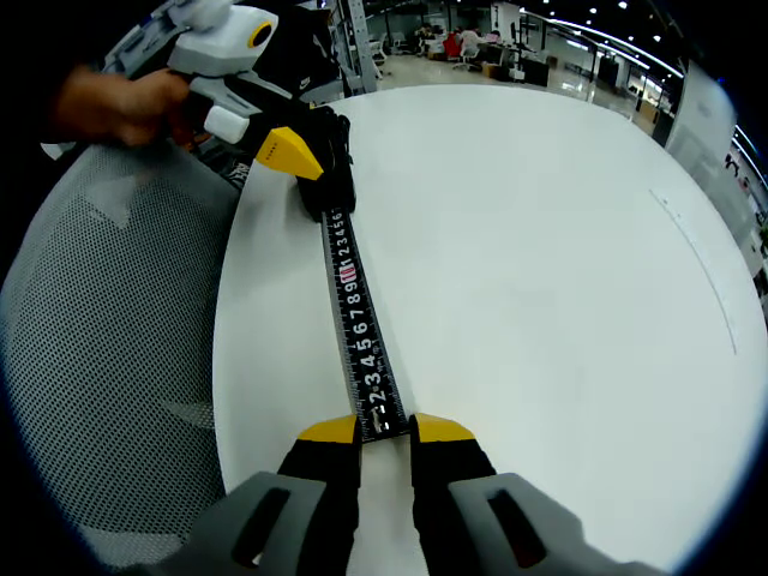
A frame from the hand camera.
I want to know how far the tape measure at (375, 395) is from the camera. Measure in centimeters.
It's 12.0 centimeters away.
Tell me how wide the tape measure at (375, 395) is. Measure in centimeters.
I'd put it at 2.3 centimeters.
